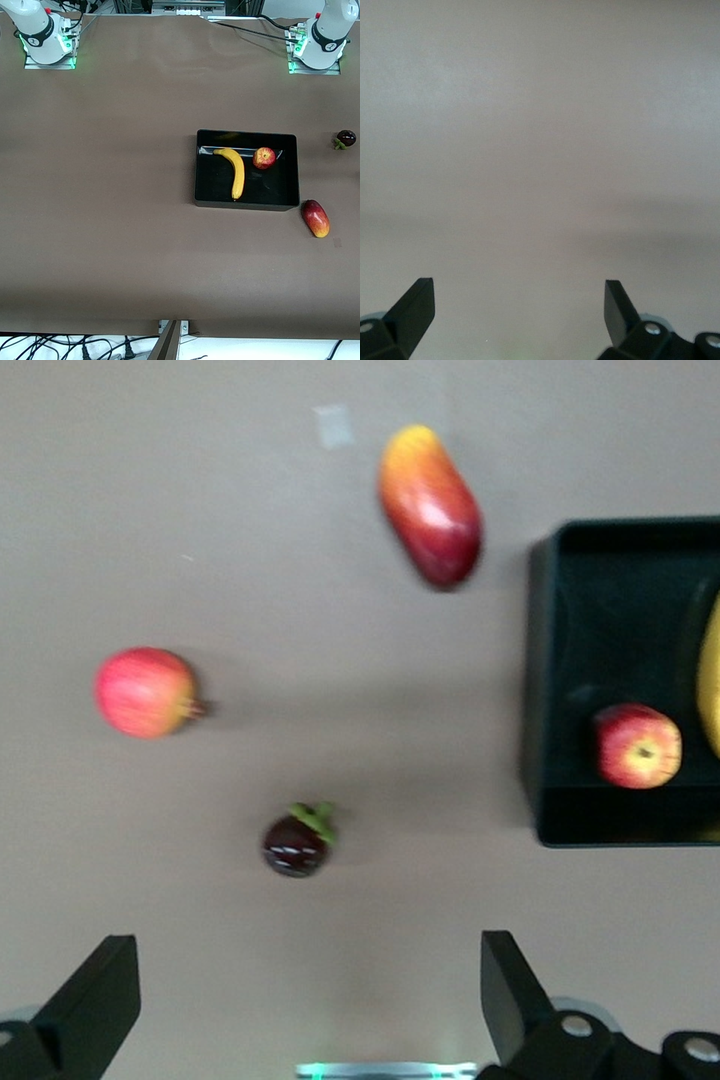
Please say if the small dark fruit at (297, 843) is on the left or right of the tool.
left
